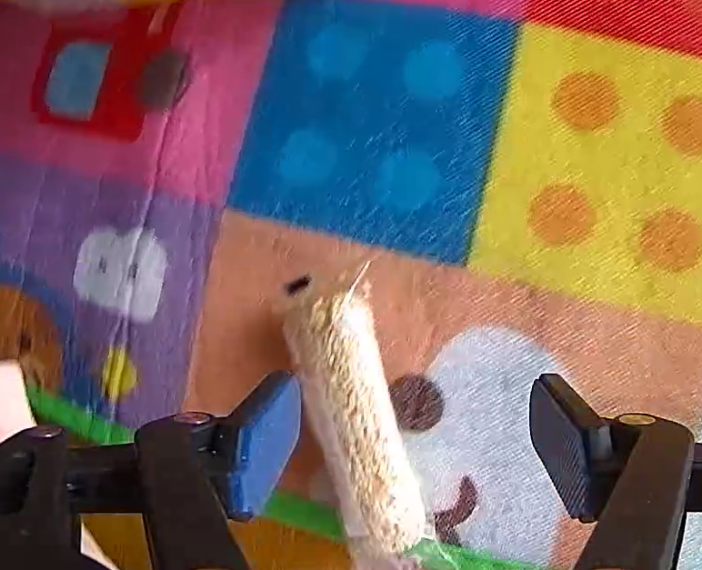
Question: How far is the soft patchwork animal mat at x=622, y=152 from where the picture was taken? Round it.
Answer: It's roughly 22 cm from the lens.

Question: Is point x=78, y=69 nearer than 20 cm to the camera or not?
Answer: no

Question: Point x=136, y=182 — depth? Round it.
Answer: About 27 cm.

Question: Tell me which of point x=56, y=182 and point x=585, y=132 is more distant from the lens.
Answer: Point x=56, y=182 is the farther one.

Question: Tell me how far into the scene point x=163, y=250 sits, measured from the camera. Round it.
Answer: I'd say 27 cm.

Question: Taking depth into account, what's the distance between point x=370, y=333 and the soft patchwork animal mat at x=622, y=152? Round it.
Answer: Close to 11 cm.

Question: Please report the distance between the lens and point x=45, y=49. Round it.
Answer: 29 cm.

